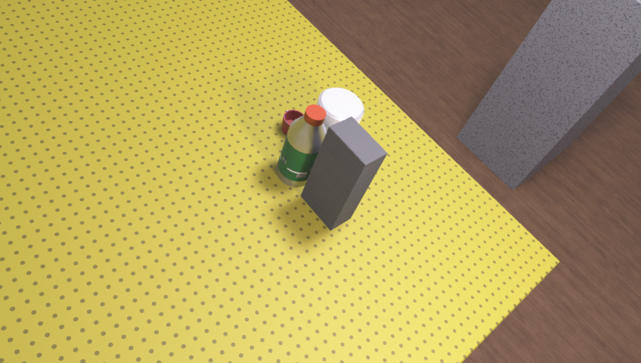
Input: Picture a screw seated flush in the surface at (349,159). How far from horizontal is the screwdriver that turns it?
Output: Approximately 0 degrees.
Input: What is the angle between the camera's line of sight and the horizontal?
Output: Approximately 50 degrees.
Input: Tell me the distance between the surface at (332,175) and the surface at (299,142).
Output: Approximately 6.8 cm.
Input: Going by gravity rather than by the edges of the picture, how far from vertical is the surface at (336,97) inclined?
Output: Approximately 90 degrees.
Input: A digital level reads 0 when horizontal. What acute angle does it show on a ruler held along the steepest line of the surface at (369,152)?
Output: Approximately 0 degrees.
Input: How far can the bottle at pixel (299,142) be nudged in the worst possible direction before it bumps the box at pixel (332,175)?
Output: Approximately 1.3 cm.
